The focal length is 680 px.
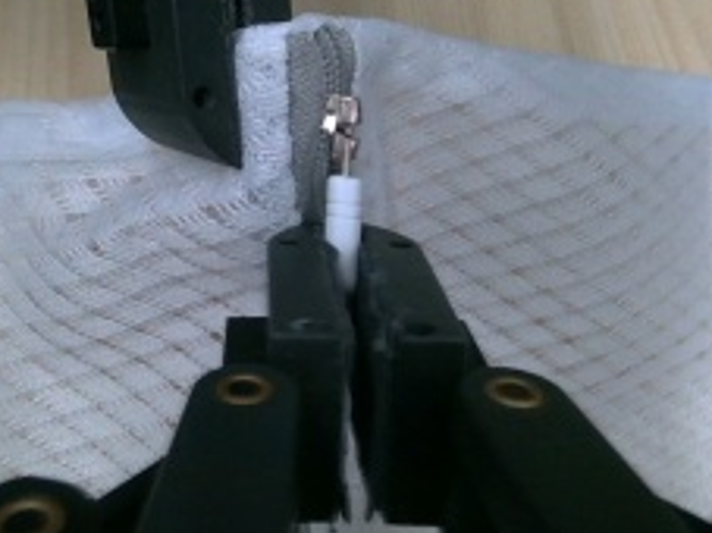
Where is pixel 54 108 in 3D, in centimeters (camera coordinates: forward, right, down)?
(15.8, -7.4, -3.9)

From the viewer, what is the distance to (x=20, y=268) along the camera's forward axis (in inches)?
5.68

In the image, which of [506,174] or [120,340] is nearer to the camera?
[120,340]

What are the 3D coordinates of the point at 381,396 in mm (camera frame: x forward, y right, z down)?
(74, 2, 14)

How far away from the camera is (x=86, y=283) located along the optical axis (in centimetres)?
14.6

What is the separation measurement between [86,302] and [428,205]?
3.28 inches

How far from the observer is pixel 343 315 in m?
0.08

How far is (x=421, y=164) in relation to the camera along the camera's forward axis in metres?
0.17

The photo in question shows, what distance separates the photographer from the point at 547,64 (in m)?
0.19

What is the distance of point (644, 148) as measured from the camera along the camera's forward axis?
0.610ft

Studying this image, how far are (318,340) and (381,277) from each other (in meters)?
0.01

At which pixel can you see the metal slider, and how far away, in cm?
(343, 117), 9.5 cm

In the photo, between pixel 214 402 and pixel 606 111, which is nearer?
pixel 214 402

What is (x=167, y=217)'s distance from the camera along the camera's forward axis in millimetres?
154

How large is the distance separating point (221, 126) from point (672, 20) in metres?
0.16

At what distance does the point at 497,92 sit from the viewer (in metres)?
0.18

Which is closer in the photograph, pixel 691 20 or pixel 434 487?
pixel 434 487

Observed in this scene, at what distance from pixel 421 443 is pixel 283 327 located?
0.02 metres
